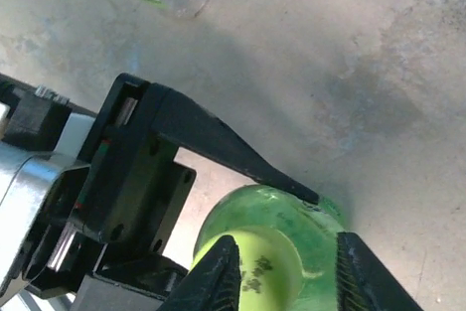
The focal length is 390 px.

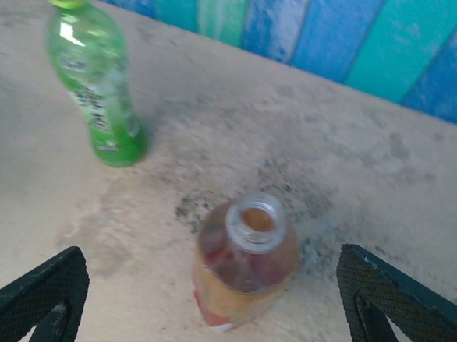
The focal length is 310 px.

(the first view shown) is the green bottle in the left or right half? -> right
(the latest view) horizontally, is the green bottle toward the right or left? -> left
